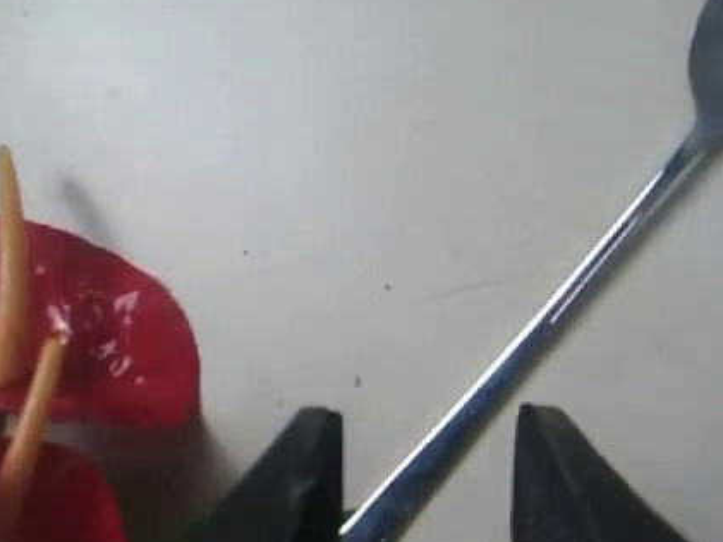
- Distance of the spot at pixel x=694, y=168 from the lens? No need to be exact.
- 19 centimeters
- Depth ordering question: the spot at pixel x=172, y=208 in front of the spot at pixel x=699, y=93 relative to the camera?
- No
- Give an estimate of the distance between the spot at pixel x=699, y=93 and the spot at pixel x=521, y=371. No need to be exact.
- 8 centimeters
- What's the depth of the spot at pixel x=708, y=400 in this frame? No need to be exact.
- 18 centimeters
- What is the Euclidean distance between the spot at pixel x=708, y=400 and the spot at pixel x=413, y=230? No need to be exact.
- 8 centimeters
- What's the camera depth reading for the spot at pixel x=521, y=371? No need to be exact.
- 19 centimeters
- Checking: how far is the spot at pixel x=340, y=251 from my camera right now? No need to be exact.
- 21 centimeters
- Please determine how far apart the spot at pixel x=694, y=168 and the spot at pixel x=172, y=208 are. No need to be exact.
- 13 centimeters
